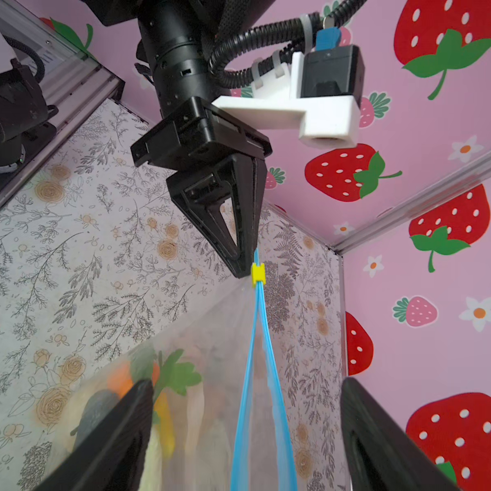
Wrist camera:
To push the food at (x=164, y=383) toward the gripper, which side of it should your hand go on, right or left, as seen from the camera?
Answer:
left
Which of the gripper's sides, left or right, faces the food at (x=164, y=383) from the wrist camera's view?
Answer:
left
